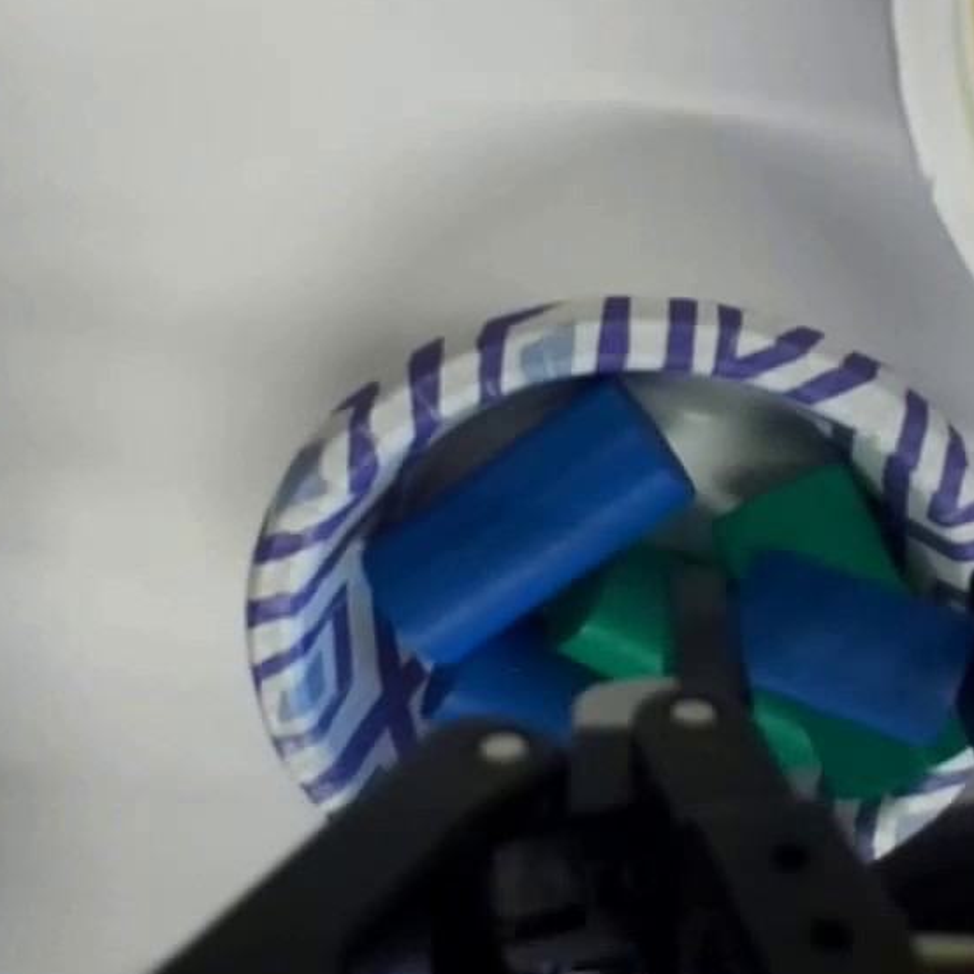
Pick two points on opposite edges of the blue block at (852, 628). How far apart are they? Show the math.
Real size ≈ 1.9 cm
Edge pixels: (824, 714), (868, 580)
Apparent size = √((868 − 824)² + (714 − 580)²) = 141 px
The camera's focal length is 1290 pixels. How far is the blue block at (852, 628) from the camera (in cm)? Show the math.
Depth = focal length × real size ÷ apparent size = 1290 × 1.9 ÷ 141 = 17.4 cm
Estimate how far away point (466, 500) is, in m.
0.215
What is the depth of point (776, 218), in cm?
24.0
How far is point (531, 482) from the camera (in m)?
0.214
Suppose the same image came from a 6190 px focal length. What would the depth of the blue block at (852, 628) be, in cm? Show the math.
Depth = focal length × real size ÷ apparent size = 6190 × 1.9 ÷ 141 = 83.4 cm
